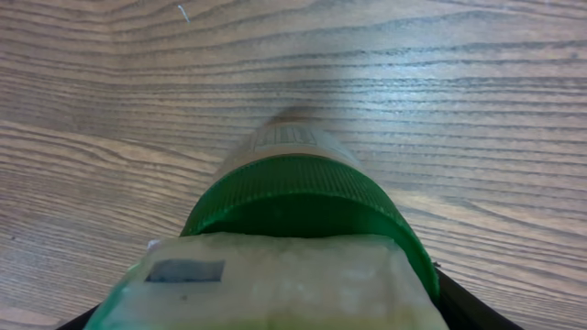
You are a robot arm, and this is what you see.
**Question:** What is the depth value of pixel (137,156) (centimetres)? Number only.
**Answer:** 22.2

**Question:** how far away is pixel (333,302) from the camera in this shot
Answer in centimetres. Number only.
**Answer:** 5.6

**Question:** Which is farther out, pixel (535,94) or pixel (139,154)?
**Answer:** pixel (139,154)

**Question:** which one is more distant pixel (249,209) or pixel (215,22)
**Answer:** pixel (215,22)

